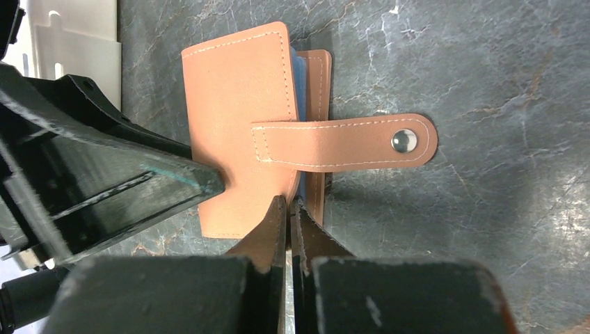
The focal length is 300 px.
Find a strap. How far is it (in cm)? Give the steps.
Pixel: (344, 142)
Endpoints: (256, 150), (437, 138)
Apparent size = sqrt((437 - 256)^2 + (150 - 138)^2) = 181 px
True size: about 8.0 cm
Distance = focal length * true size / apparent size = 300 * 8.0 / 181 = 13.3 cm
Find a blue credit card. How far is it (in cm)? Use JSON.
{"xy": [295, 77], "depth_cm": 13.6}
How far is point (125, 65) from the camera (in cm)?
25.7
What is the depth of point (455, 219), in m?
0.12
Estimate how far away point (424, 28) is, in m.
0.12
